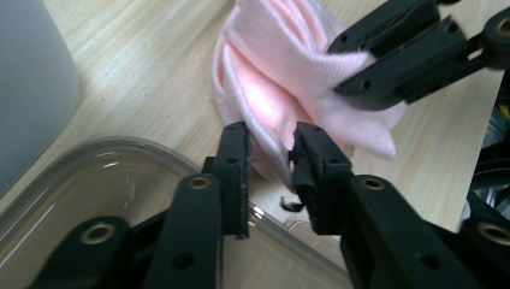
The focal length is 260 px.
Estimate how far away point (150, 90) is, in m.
0.120
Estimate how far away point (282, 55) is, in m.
0.092
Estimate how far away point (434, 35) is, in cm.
7.7
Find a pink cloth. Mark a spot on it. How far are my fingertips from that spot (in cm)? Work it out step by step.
Where the fingertips would meet: pixel (277, 161), depth ~ 11.4 cm
Pink cloth: pixel (277, 75), depth ~ 9.6 cm
Forward = object depth - fingertip depth = 9.6 - 11.4 = -1.8 cm
Right of the fingertips ~ -0.1 cm
Down from the fingertips ~ -3.3 cm
Straight-line distance = sqrt(forward**2 + right**2 + down**2) = sqrt((-1.8)**2 + (-0.1)**2 + (-3.3)**2) = 3.8 cm
